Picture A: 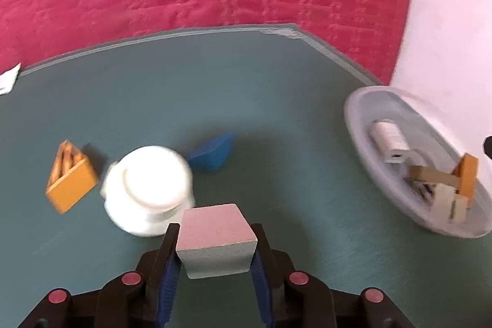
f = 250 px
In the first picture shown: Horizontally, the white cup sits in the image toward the left.
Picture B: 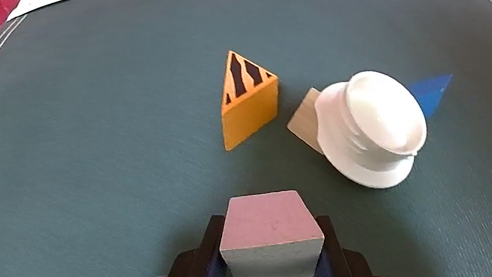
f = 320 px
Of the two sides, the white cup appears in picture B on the right.
